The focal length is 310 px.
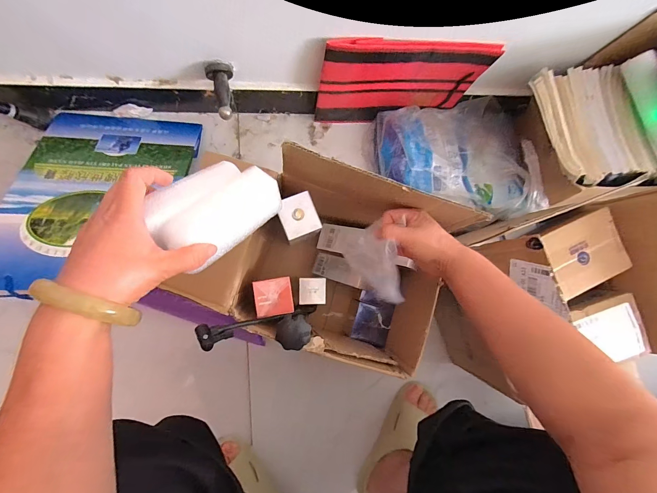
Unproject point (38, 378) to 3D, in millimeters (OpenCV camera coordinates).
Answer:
(-185, 84, 199)

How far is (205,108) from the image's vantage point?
0.59 metres

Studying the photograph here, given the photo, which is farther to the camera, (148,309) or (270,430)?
(270,430)

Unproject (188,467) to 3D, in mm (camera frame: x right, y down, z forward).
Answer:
(-144, 227, 319)

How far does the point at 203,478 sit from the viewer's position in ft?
1.04

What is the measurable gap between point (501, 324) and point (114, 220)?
355 mm

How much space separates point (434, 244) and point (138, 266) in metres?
0.29

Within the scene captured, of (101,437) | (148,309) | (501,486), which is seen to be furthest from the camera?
(148,309)

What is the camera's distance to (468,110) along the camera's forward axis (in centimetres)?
63.9

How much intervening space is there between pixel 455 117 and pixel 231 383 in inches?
27.16

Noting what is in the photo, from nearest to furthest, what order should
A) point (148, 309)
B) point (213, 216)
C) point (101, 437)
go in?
point (101, 437), point (213, 216), point (148, 309)

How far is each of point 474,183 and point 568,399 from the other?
455 millimetres

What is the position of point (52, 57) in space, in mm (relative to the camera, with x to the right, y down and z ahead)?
(-411, -281, 463)

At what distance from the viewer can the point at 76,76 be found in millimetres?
494

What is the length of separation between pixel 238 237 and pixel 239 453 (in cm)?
46.8

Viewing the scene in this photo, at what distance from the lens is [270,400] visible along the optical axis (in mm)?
607

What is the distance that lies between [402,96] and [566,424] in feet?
1.78

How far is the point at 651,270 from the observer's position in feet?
1.50

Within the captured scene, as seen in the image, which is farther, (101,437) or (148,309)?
(148,309)

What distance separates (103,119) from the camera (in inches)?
22.39

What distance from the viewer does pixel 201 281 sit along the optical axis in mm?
420

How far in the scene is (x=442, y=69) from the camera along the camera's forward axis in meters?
0.53
